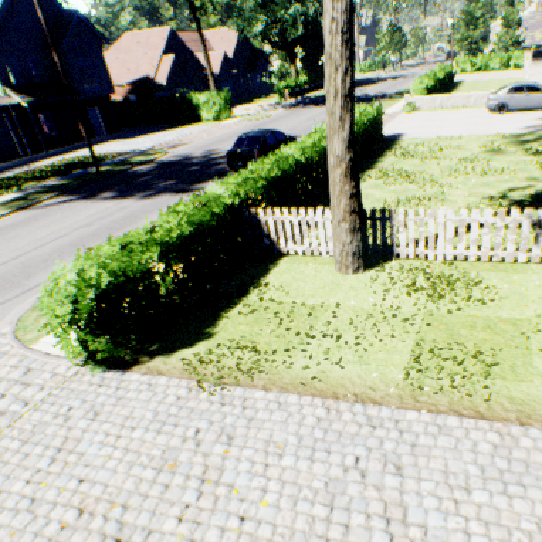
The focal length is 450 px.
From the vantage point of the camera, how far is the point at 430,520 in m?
4.63

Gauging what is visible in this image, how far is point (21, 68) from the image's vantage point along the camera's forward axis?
38.3m

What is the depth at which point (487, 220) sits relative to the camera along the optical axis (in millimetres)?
9963

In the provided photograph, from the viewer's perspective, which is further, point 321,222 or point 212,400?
point 321,222

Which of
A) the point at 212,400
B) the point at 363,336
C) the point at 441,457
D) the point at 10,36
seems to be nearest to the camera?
the point at 441,457

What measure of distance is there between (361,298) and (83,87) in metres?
38.6

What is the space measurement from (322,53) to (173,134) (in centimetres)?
3351

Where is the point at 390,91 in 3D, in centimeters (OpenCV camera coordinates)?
(1343, -1907, 5156)

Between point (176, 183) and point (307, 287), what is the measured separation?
45.9ft

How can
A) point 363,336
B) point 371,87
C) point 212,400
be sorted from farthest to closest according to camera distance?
1. point 371,87
2. point 363,336
3. point 212,400

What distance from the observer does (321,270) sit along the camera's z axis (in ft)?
37.7

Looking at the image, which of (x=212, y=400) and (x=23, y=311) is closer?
(x=212, y=400)

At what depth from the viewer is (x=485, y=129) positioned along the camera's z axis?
25175 mm

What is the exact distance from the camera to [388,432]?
6.01 metres

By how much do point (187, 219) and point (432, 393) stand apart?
671cm

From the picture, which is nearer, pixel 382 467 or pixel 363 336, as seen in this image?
pixel 382 467

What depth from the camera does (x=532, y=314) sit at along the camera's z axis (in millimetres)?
8065

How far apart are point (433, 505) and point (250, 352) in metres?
4.55

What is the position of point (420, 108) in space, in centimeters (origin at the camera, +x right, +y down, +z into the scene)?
(1174, -1223, 3592)

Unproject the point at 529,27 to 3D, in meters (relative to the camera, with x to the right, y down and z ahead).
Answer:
(20.34, -18.66, 36.11)

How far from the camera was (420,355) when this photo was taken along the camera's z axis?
7502mm

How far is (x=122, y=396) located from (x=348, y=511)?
4607 mm

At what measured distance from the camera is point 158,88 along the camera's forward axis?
50.6 metres
